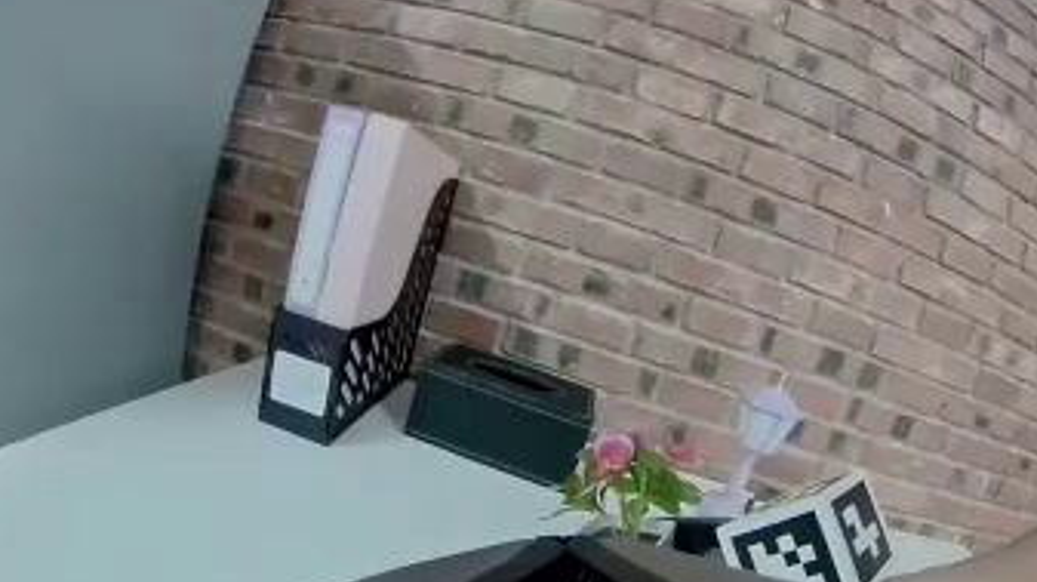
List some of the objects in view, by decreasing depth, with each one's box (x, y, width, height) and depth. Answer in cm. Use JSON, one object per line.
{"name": "white lantern", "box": [702, 382, 101, 135], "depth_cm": 51.9}
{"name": "black box", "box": [406, 345, 188, 142], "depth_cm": 51.0}
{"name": "black file holder", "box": [258, 179, 200, 268], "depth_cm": 50.3}
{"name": "pink flower bouquet", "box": [563, 434, 139, 102], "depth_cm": 34.9}

